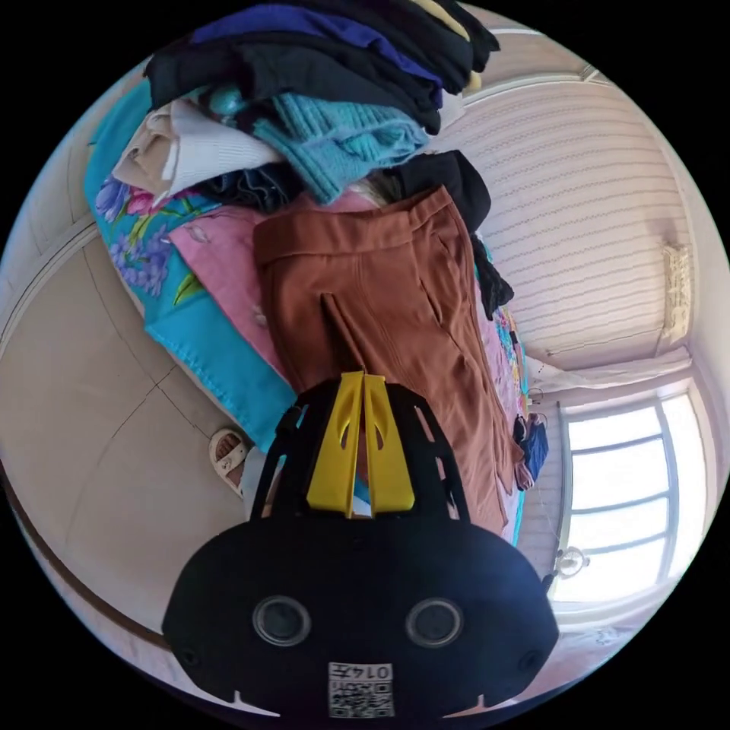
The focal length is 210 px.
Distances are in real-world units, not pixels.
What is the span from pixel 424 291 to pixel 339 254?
0.502ft

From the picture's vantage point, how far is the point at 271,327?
0.537ft

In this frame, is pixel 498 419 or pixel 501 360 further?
pixel 501 360

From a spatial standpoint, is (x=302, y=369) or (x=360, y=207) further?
(x=360, y=207)

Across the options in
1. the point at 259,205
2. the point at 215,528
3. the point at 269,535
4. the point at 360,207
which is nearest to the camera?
the point at 269,535

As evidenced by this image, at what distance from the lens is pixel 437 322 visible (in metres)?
0.305

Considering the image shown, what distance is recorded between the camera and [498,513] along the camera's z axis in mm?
528

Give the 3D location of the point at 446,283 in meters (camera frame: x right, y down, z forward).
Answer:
(0.151, -0.168, 0.364)

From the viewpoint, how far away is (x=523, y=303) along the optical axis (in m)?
1.574

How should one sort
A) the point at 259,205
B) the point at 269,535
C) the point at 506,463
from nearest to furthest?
the point at 269,535
the point at 259,205
the point at 506,463

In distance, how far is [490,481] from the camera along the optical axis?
44.1 centimetres

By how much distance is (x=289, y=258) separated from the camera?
5.65 inches

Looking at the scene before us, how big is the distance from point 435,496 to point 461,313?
1.561 ft

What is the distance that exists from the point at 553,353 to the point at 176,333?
8.649 ft

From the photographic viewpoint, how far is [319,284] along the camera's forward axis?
17.6cm

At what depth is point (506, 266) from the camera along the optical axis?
1426 millimetres

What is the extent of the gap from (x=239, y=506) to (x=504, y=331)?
1.407m

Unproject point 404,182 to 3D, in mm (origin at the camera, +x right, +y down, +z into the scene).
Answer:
(65, -320, 271)

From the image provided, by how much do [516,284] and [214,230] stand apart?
2082 millimetres

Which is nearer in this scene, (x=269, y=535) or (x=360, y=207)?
(x=269, y=535)

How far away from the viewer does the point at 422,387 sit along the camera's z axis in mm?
258

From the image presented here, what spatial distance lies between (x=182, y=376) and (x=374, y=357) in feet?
1.950

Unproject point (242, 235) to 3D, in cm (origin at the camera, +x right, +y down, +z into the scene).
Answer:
(-10.8, -11.9, 14.4)
